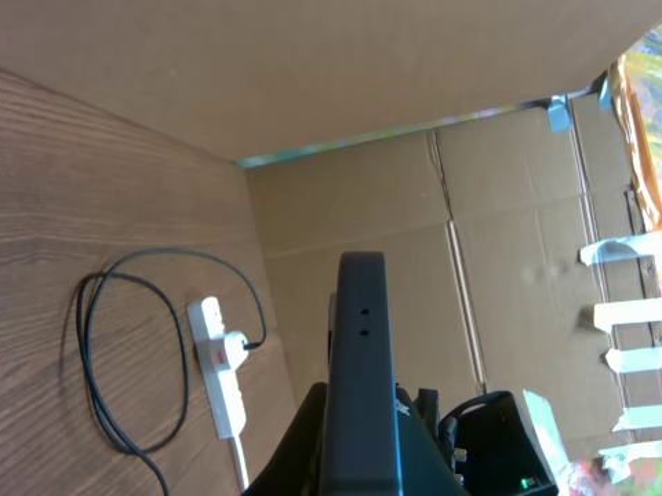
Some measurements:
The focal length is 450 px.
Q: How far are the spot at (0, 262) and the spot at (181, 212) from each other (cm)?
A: 33.1 cm
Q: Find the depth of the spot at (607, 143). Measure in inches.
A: 36.2 in
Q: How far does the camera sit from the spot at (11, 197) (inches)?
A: 15.8 in
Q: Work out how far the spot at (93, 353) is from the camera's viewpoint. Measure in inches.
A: 17.9 in
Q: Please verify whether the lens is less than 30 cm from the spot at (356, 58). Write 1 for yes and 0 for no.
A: 0
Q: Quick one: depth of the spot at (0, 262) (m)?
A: 0.378 m
